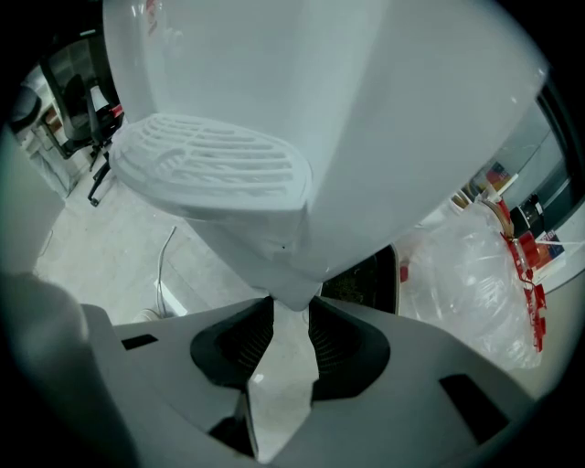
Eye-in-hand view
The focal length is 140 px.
what depth is the point at (405, 262) at
Use centimeters. No need to be exact.
Answer:
29
Tell me whether the point at (418, 278) is closer to the camera than the point at (212, 254). Return a boolean.
Answer:
True
The point at (201, 310) vs the point at (418, 252): how much deeper into the scene is the first? Use centimeters. No need to be exact.
Answer:
11
Estimate the camera's range to the point at (189, 303). Use centimeters. No need to be exact.
Answer:
38
Let me know the depth of the point at (303, 327). Use centimeters. No need to be exact.
Answer:
39
Measure the straight-line distance from the point at (418, 252) to the point at (201, 310). Use centimeters. No need to be exact.
Answer:
66
